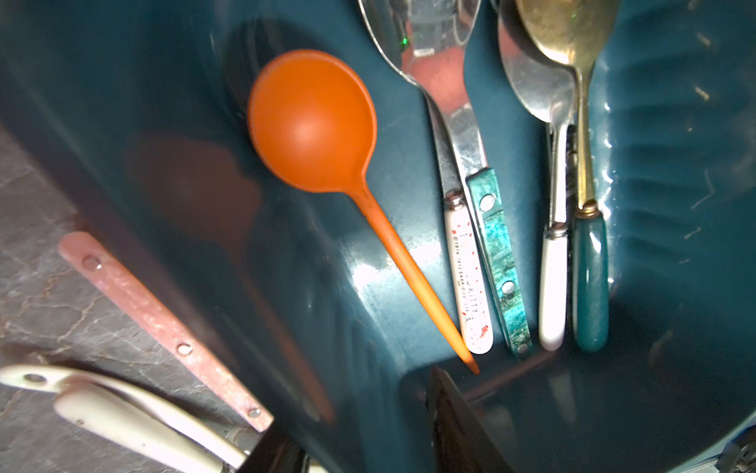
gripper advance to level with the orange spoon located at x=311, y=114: 0.029 meters.
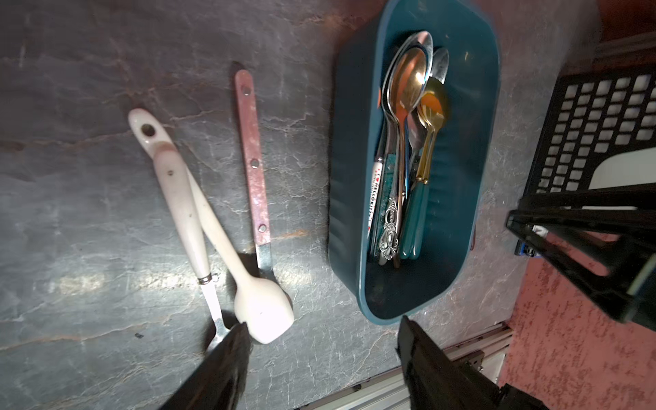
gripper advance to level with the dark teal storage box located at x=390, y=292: 0.108 meters.
